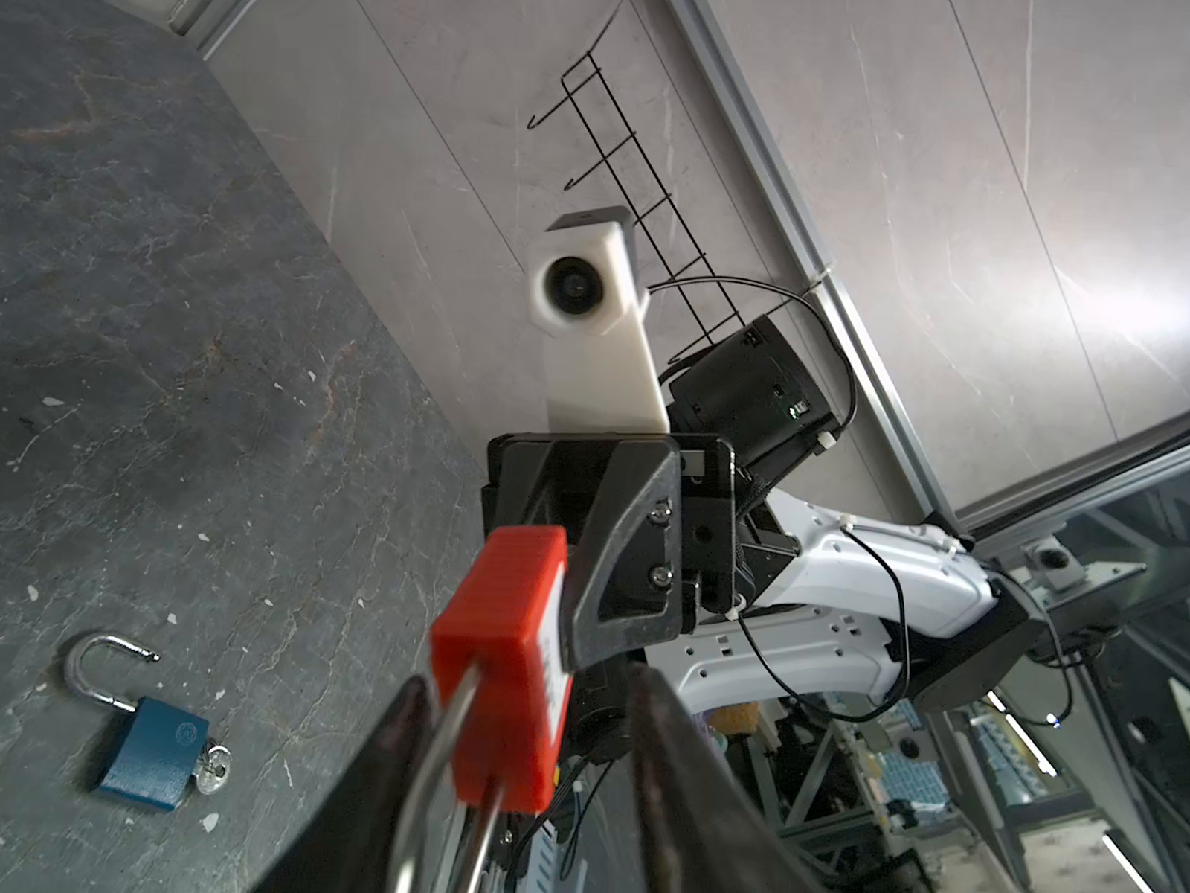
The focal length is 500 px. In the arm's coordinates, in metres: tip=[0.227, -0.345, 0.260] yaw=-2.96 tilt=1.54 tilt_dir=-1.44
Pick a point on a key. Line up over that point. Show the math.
Key: pixel (214, 765)
Spot straight below the gripper: (511, 722)
Offset right in the image ≈ 0.042 m (as if seen from straight overhead; perspective puts the point's pixel left of the landing spot)
Offset up in the image ≈ 0.090 m (as if seen from straight overhead; perspective puts the point's pixel below the landing spot)
Image right, in the arm's axes = (cos(yaw), sin(yaw)) = (cos(-2.96), sin(-2.96)) = (-0.984, -0.181)
Image up, in the arm's axes = (-sin(yaw), cos(yaw)) = (0.181, -0.984)
Move = offset right * image right + offset up * image up = 0.042 * (-0.984, -0.181) + 0.090 * (0.181, -0.984) = (-0.025, -0.096) m
New position = tip + move = (0.227, -0.345) + (-0.025, -0.096) = (0.202, -0.441) m
Length of the move = sqrt((-0.025)^2 + (-0.096)^2) = 0.099 m
Lined up to begin with (within 0.02 m)? 0.099 >= 0.02, so no
